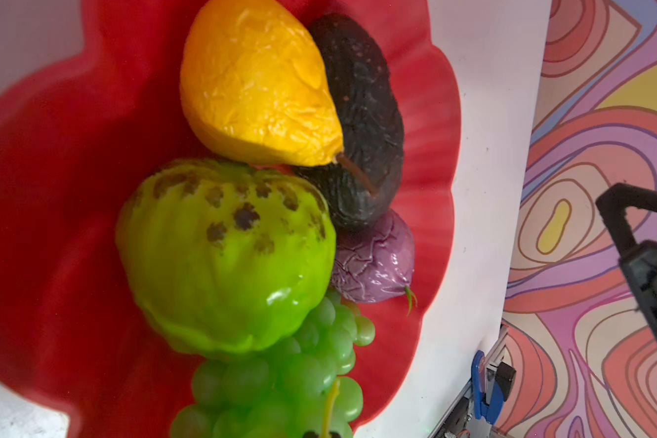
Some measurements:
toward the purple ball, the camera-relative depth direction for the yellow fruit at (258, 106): farther
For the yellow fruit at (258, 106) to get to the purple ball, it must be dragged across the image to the right.
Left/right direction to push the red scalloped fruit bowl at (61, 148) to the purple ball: right.
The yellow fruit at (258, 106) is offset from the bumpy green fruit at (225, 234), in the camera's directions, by 0.8 centimeters right, 3.9 centimeters up and 1.0 centimeters forward.
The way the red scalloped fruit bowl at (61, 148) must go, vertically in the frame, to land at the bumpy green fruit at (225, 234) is down.
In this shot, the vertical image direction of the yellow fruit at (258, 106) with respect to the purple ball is up.
